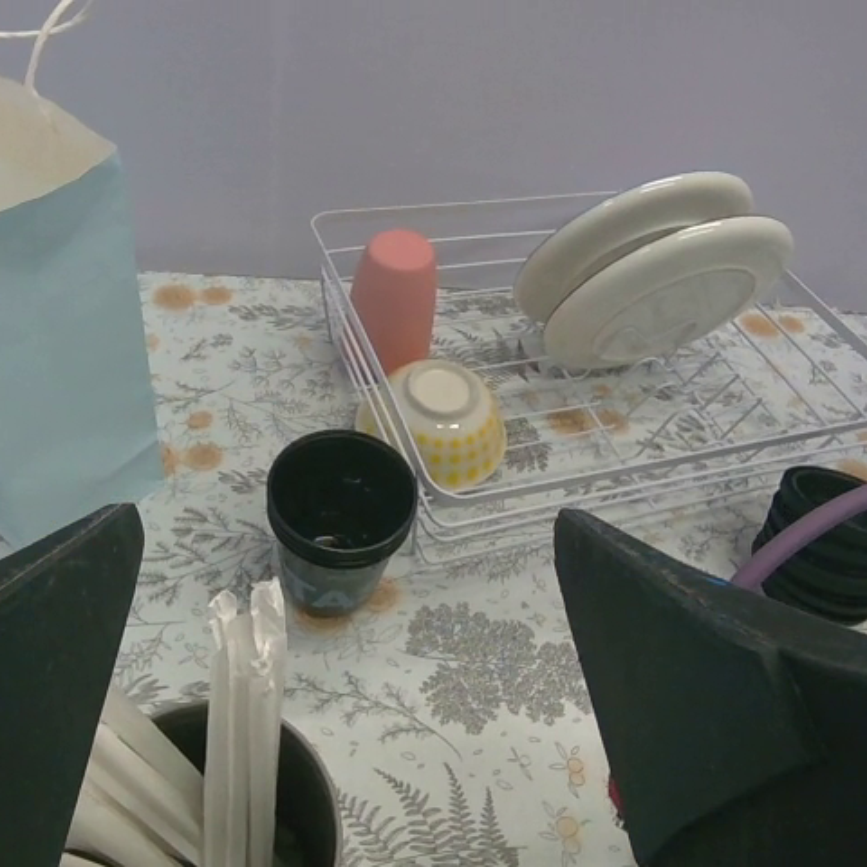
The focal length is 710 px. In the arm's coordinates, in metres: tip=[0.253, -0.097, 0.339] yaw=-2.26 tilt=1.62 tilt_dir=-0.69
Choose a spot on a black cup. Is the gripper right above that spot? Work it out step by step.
Black cup: pixel (340, 488)
Going straight down, the gripper lands at: (282, 805)
Error right in the picture ~ 0.026 m
Error up in the picture ~ 0.199 m
Picture right, in the arm's axes = (cos(yaw), sin(yaw)) = (cos(-2.26), sin(-2.26)) = (-0.636, -0.772)
Picture up, in the arm's axes = (-sin(yaw), cos(yaw)) = (0.772, -0.636)
Move = error right * picture right + error up * picture up = 0.026 * (-0.636, -0.772) + 0.199 * (0.772, -0.636) = (0.137, -0.147) m
Target = tip + move = (0.253, -0.097) + (0.137, -0.147) = (0.390, -0.244) m
Length of the move = sqrt(0.137**2 + (-0.147)**2) = 0.201 m
Lined up (within 0.02 m)? 0.201 >= 0.02, so no
